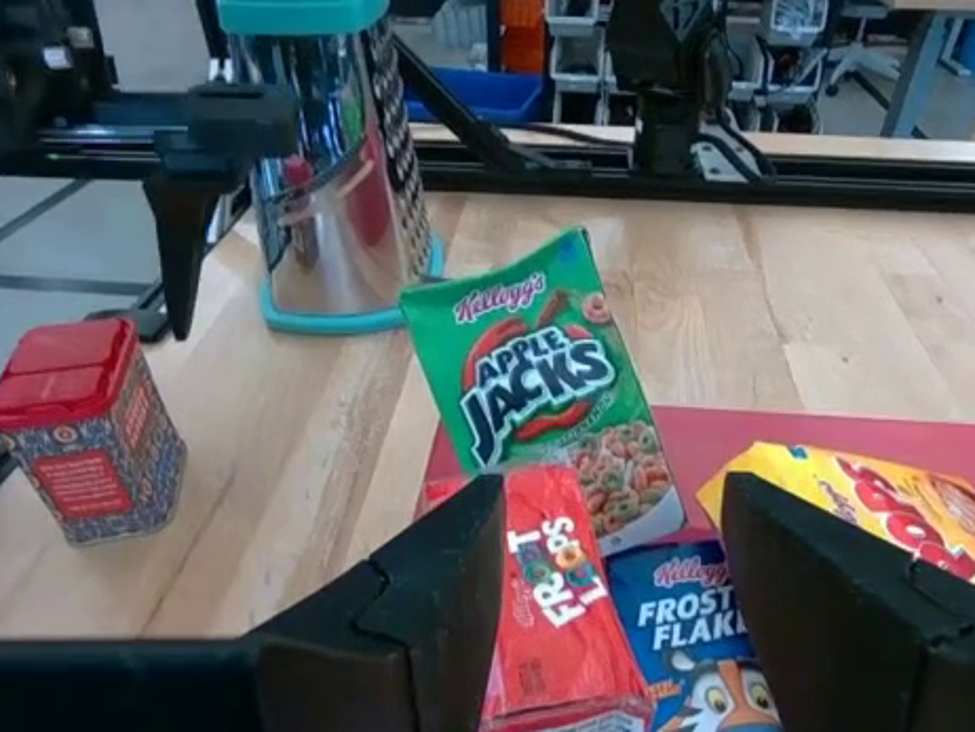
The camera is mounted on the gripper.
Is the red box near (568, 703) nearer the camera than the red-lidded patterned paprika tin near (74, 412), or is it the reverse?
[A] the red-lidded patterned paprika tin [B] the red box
B
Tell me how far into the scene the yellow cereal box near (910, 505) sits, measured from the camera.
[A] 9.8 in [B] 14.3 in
A
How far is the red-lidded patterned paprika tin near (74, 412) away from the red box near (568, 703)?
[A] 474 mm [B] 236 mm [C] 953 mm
B
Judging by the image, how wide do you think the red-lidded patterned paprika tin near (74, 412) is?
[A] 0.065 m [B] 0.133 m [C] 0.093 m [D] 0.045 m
A
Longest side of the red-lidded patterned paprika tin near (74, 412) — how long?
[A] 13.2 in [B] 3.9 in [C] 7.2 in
B
